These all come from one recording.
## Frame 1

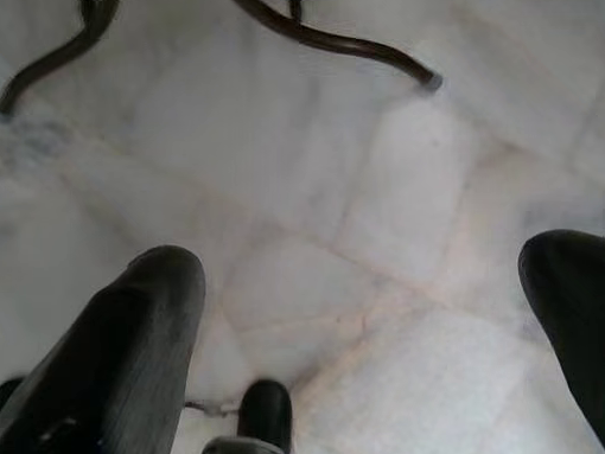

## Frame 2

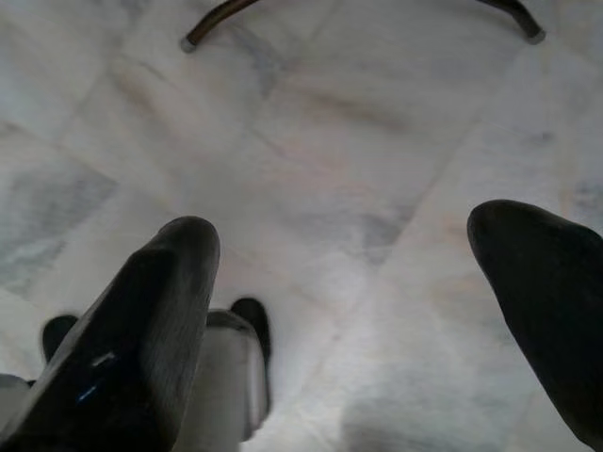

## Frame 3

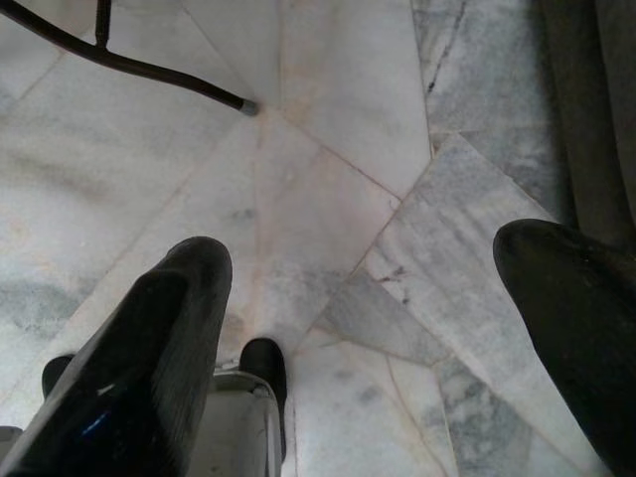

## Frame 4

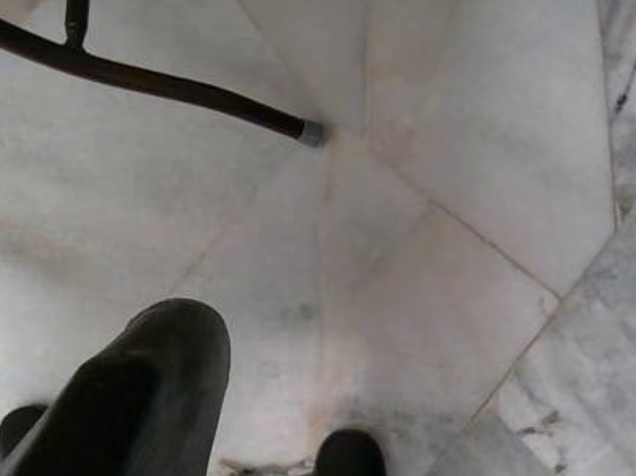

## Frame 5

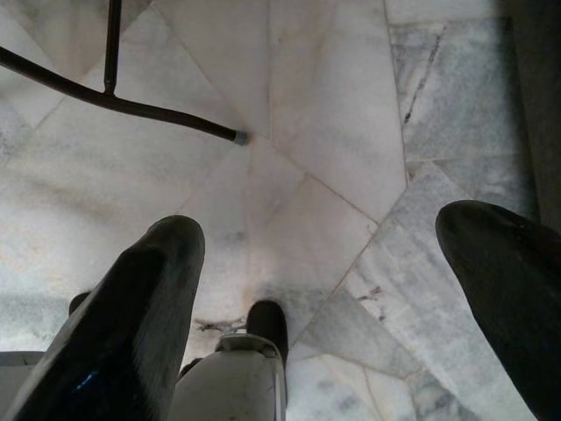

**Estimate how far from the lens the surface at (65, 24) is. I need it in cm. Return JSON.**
{"answer_cm": 69.9}

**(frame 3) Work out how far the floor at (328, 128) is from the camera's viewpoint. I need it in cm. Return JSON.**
{"answer_cm": 68.6}

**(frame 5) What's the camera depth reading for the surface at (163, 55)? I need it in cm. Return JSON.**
{"answer_cm": 69.1}

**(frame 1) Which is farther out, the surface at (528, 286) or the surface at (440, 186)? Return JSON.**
{"answer": "surface at (440, 186)"}

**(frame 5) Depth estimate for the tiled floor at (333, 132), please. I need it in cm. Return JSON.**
{"answer_cm": 67.2}

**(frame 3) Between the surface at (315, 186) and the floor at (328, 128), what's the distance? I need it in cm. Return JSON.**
{"answer_cm": 10.5}

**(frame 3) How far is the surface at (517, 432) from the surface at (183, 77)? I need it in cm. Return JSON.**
{"answer_cm": 74.3}

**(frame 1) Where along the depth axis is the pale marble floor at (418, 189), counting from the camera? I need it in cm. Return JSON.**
{"answer_cm": 67.1}

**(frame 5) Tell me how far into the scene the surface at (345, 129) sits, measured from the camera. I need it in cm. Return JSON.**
{"answer_cm": 67.3}

